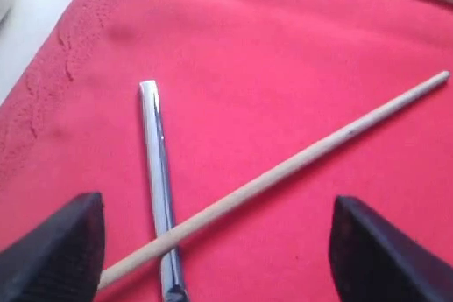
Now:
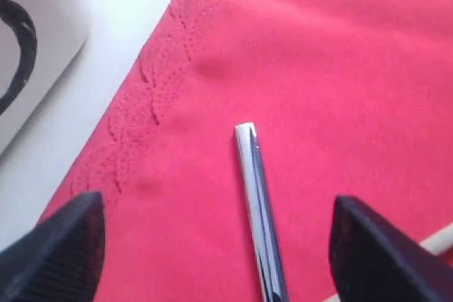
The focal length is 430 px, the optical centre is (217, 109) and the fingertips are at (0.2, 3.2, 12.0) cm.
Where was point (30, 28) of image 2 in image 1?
out of view
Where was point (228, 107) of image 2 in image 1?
[134, 67]
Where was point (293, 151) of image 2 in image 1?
[188, 103]
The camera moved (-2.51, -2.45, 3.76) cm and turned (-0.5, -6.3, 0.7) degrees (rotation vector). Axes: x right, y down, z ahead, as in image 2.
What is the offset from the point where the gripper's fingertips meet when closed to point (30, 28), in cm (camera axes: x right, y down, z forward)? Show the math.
In image 1: out of view, so can't triangulate
Depth by eye ≈ 19.9 cm
Right of the camera = (x - centre x) · depth / focal length = (30 - 217) · 19.9 / 430 = -8.7 cm
Down from the camera = (y - centre y) · depth / focal length = (28 - 109) · 19.9 / 430 = -3.7 cm
From the fingertips = (right, down, depth) - fingertips = (-8.7, -3.7, 19.9) - (0.2, 3.2, 12.0) = (-8.9, -6.9, 7.9) cm
Between the fingers? no
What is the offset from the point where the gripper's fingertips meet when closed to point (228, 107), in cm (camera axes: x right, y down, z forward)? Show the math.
In image 1: (134, 67)
Lens distortion: small
With the camera's turn undone = (134, 67) rotated by (0.5, 6.3, -0.7) degrees = (182, 65)
Shift in x = 182 - 228 = -46 px
Pixels from centre = 182 - 217 = -35 px
Depth = (focal length · move right - pixels from centre · move ahead) / shift = (430 · (-2.51) - (-35) · 3.76) / (-46) = (-1079.3 - (-131.6)) / (-46) = -947.7 / (-46) = 20.6 cm
Right of the camera = (x - centre x) · depth / focal length = (228 - 217) · 20.6 / 430 = 0.5 cm
Down from the camera = (y - centre y) · depth / focal length = (107 - 109) · 20.6 / 430 = -0.1 cm
From the fingertips = (right, down, depth) - fingertips = (0.5, -0.1, 20.6) - (0.2, 3.2, 12.0) = (0.3, -3.3, 8.6) cm
Between the fingers? no
